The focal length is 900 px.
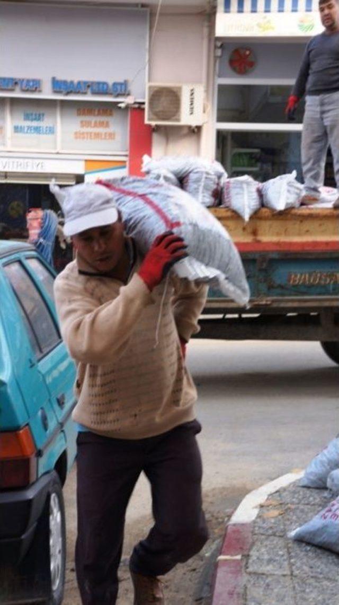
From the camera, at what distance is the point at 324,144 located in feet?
28.5

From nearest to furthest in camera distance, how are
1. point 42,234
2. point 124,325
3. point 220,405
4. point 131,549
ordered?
1. point 124,325
2. point 131,549
3. point 42,234
4. point 220,405

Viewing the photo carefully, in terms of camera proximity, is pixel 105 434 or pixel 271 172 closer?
pixel 105 434

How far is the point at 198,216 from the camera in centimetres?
321

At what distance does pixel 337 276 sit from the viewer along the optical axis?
7988 millimetres

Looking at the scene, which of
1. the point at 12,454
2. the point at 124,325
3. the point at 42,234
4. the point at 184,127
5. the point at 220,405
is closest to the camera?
the point at 124,325

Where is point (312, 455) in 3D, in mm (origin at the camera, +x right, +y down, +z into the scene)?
(1000, 1068, 6254)

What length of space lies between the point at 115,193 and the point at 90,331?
2.13 feet

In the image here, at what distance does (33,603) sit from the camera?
3529mm

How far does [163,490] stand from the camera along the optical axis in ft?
10.5

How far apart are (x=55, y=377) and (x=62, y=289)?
1.20 meters

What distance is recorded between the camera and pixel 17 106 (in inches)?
593

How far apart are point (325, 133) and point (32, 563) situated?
6.12 metres

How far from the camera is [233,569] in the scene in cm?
391

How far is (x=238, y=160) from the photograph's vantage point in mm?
15422

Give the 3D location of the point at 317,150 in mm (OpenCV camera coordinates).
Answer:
(1426, -1459, 8633)

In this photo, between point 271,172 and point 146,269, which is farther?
point 271,172

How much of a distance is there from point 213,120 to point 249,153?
0.92 m

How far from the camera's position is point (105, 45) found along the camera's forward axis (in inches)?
579

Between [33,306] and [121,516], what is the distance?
1529mm

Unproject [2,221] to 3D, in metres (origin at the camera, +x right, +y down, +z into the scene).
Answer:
(-2.95, -1.43, 15.88)

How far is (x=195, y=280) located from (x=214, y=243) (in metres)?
0.16

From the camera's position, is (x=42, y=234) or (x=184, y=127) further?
(x=184, y=127)
